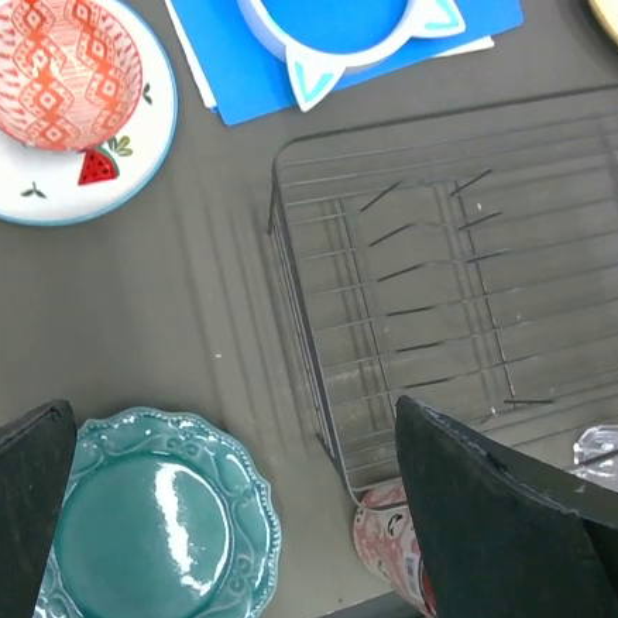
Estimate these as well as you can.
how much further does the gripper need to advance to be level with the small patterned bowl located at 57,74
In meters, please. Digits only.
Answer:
0.341
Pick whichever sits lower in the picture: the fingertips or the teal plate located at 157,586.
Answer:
The teal plate located at 157,586.
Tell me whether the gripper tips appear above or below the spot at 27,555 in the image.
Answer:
Above.
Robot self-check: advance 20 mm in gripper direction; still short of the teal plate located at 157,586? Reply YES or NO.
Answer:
YES.
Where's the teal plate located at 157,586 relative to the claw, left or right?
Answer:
left
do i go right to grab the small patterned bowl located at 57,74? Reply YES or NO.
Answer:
NO.
